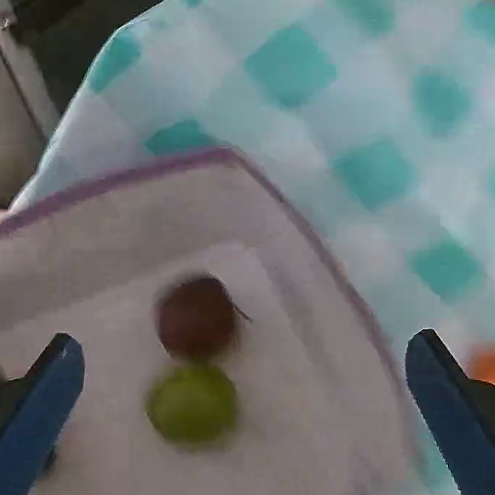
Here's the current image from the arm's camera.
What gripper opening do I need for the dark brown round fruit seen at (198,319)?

5.6 cm.

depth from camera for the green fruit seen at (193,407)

25.8 cm.

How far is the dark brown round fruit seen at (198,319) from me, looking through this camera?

28.9 cm.

